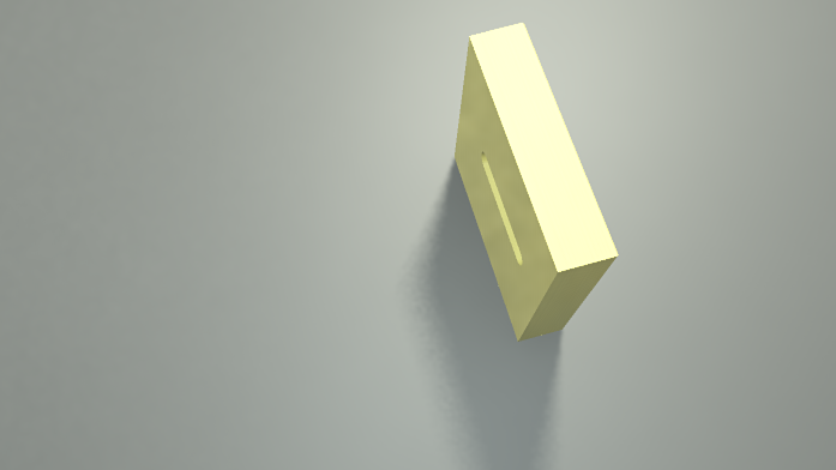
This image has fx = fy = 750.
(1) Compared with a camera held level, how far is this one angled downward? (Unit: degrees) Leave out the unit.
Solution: 68
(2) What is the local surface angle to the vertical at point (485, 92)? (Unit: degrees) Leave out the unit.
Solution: 2
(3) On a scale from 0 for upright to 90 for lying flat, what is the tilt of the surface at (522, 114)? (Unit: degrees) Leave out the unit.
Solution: 90
